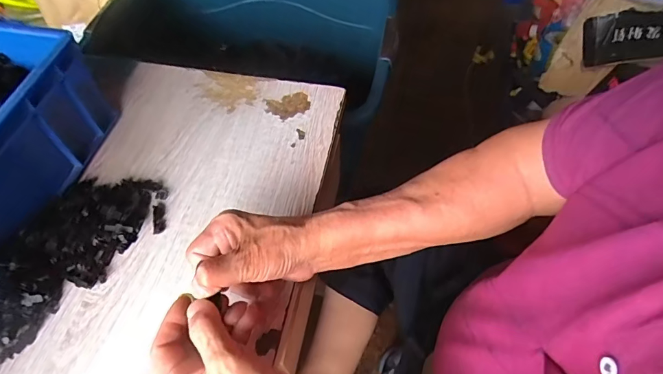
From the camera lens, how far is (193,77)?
1.881 feet

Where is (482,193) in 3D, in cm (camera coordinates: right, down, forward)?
(13.3, 0.6, 35.4)

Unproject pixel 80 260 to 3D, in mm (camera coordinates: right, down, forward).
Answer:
(-260, 76, 416)

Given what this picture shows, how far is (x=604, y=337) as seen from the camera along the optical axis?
234mm

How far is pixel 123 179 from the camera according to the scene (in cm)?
47.8

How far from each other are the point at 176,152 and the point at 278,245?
244mm

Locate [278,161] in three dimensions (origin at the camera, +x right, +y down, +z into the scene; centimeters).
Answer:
(-6.5, -3.0, 48.8)

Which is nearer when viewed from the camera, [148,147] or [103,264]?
[103,264]

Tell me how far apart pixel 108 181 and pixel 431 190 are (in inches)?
14.82

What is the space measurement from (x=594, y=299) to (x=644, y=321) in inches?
1.26

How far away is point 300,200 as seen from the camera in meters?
0.468

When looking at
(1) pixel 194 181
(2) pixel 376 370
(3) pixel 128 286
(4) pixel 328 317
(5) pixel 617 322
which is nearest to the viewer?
(5) pixel 617 322

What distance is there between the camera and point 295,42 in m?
0.926

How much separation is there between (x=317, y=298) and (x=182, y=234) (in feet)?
0.753

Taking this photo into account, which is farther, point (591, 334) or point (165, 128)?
point (165, 128)

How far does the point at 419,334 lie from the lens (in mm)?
572

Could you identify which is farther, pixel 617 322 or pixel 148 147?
pixel 148 147

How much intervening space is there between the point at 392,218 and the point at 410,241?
3.3cm

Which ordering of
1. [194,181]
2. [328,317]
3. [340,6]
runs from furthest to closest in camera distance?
[340,6] > [328,317] > [194,181]

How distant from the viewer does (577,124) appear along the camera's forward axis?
0.314 meters

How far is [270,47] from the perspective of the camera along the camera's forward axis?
3.114 feet

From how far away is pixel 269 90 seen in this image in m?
0.554

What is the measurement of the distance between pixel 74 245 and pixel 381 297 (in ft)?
1.275
